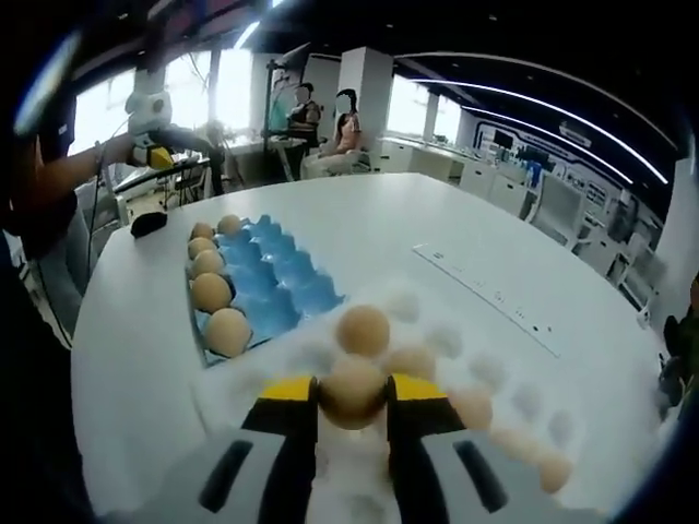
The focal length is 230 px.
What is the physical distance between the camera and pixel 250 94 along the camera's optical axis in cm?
297.5

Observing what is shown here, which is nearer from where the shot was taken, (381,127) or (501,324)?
(501,324)

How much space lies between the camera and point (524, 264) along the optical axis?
38.4 cm

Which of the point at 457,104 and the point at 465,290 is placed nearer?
the point at 465,290

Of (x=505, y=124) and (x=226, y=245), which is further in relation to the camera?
(x=505, y=124)

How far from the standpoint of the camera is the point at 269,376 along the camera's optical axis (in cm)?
14.3

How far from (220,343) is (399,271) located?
0.804 ft

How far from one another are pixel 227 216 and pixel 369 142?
84.55 inches

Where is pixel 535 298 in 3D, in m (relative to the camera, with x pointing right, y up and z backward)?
(0.311, -0.053, -0.296)

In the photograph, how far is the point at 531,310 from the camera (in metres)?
0.271

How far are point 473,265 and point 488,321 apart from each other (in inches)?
5.15

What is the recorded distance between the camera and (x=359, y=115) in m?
3.485

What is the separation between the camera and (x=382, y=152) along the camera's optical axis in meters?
3.227

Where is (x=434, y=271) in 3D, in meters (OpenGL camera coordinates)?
(0.122, -0.005, -0.329)

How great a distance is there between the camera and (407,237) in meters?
0.406

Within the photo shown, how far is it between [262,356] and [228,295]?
73mm

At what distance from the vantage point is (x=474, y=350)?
7.00 inches

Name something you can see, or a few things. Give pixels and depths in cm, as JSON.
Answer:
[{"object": "egg", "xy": [352, 390], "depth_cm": 9.5}]
